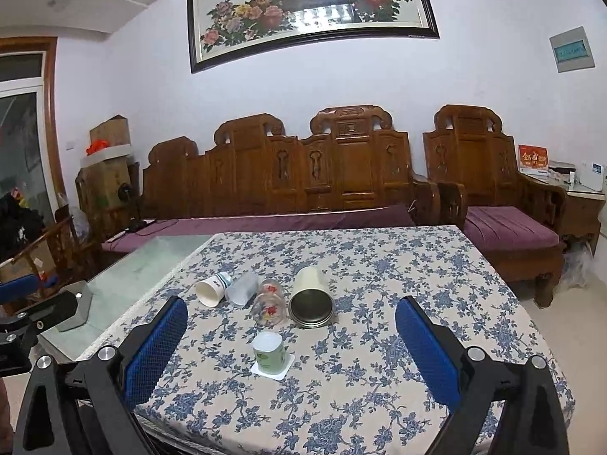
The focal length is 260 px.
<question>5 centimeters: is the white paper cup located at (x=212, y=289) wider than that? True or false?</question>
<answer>true</answer>
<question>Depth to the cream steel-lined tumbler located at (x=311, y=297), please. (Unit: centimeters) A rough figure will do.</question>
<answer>around 50 centimeters</answer>
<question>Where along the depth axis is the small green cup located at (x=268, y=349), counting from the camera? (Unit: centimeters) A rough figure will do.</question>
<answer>around 37 centimeters</answer>
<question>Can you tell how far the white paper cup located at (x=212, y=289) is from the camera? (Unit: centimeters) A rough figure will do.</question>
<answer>around 58 centimeters</answer>
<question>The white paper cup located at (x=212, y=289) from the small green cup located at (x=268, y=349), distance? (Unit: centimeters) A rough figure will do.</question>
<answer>around 26 centimeters</answer>
